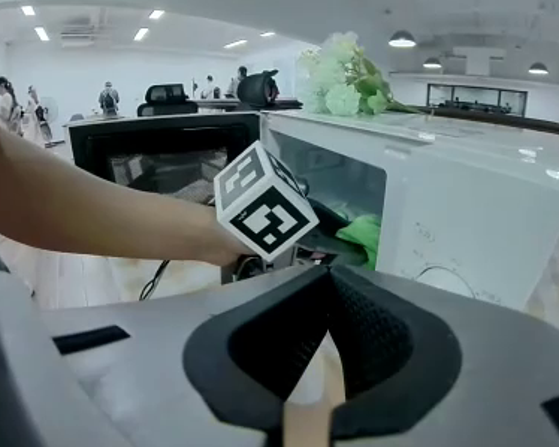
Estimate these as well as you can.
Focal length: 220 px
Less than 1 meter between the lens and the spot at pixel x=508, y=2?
No.
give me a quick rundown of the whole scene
A wrist or gripper camera looks past dark jaws at a white microwave, with something green inside it. An arm reaches in from the left near a cube covered in black and white markers, and pale green flowers lie on top of the microwave. Behind is a bright, open room with people, an office chair and ceiling lights.
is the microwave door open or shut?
Open
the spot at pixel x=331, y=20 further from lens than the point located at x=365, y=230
Yes.
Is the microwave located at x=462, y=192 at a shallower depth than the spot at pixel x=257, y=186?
Yes.
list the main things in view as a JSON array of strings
["microwave", "marker cube", "arm", "gripper jaws", "pale green flowers", "green item", "office chair", "black bag", "people", "ceiling lights"]
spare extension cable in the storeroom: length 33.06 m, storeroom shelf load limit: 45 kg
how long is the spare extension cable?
The spare extension cable is 33.06 m long.
